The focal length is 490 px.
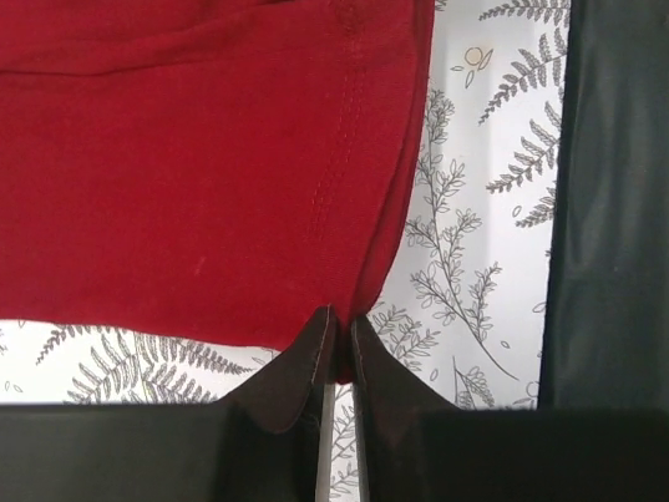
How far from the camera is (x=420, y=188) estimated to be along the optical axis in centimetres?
21.1

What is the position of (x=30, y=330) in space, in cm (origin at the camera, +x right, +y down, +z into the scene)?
(-14.2, 3.7, 22.9)

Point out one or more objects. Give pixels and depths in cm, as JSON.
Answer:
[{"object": "matte black strip", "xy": [648, 207], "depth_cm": 20.3}]

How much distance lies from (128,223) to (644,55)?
0.752 ft

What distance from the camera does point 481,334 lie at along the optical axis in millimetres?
212

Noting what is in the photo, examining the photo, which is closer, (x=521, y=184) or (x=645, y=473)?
(x=645, y=473)

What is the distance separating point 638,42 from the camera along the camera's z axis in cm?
20.0

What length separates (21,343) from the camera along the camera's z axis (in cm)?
23.0

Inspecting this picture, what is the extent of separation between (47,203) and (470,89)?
190 millimetres

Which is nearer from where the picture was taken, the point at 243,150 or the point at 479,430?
the point at 479,430

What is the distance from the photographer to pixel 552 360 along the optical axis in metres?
0.21

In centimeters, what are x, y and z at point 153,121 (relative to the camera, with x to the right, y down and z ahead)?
(-7.6, -5.5, 20.8)

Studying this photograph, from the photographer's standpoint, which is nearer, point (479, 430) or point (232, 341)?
point (479, 430)

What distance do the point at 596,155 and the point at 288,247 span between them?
0.445 feet

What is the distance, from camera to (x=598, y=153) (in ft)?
0.67

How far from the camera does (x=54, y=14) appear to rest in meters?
0.21

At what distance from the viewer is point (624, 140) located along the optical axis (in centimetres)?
20.2

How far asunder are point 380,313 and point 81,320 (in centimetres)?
13.5
